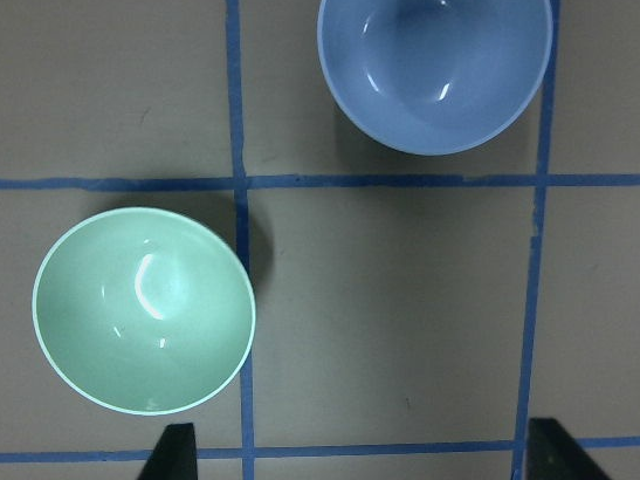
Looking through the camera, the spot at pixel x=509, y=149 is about 431 mm away.
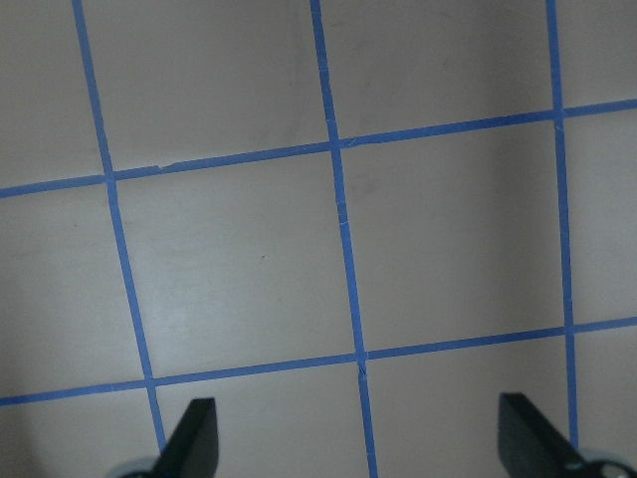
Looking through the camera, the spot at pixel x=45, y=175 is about 499 mm away.
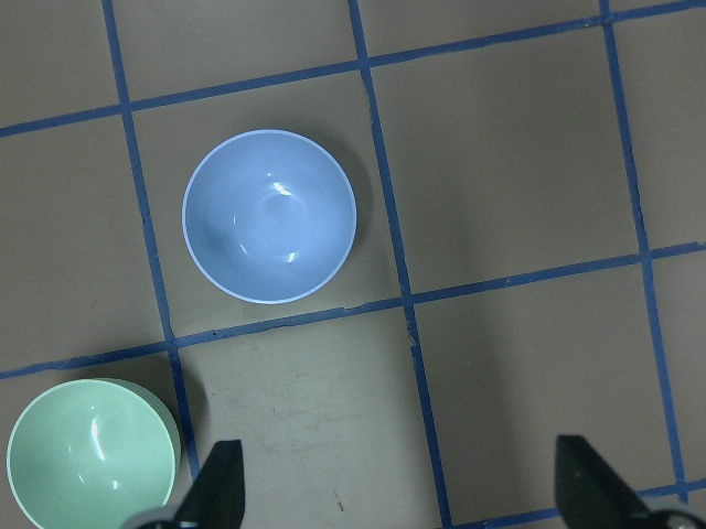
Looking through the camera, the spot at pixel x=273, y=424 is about 517 mm away.
